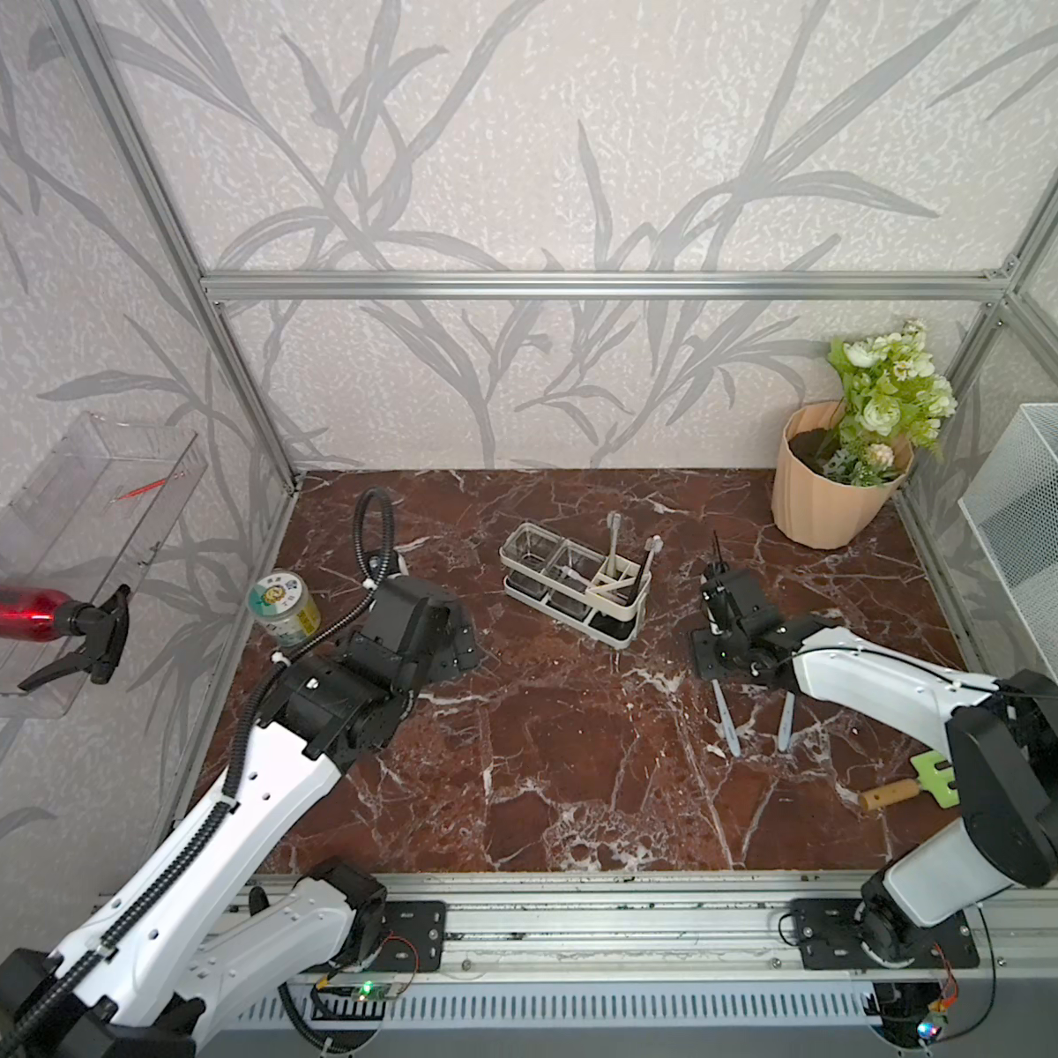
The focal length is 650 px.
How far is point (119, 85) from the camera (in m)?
0.771
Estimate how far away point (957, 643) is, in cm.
101.9
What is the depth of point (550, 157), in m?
0.848
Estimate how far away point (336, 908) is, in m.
0.620
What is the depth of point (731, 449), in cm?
124.0
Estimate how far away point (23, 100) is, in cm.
67.7
